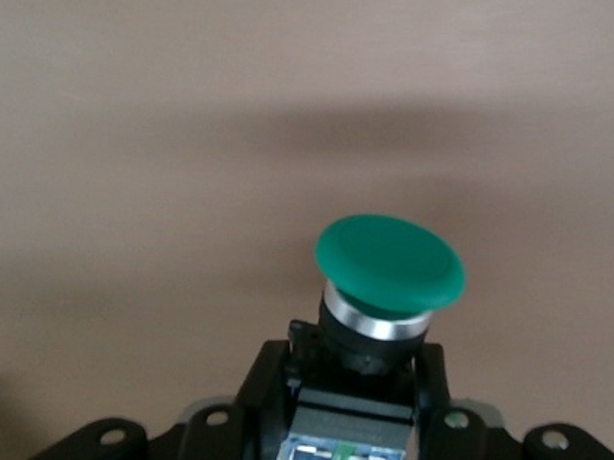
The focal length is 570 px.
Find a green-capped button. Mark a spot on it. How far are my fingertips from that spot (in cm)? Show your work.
Where the fingertips would meet: pixel (355, 377), depth ≈ 16.4 cm
Green-capped button: pixel (383, 261), depth ≈ 13.8 cm
Ahead = object depth - fingertip depth = 13.8 - 16.4 = -2.6 cm
Right of the fingertips ≈ 0.9 cm
Down from the fingertips ≈ -3.8 cm
Total distance = √(ahead² + right² + down²) = √((-2.6)² + 0.9² + (-3.8)²) = 4.7 cm
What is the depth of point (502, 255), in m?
0.333
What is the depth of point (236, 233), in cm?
34.1
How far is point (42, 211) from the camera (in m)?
0.347
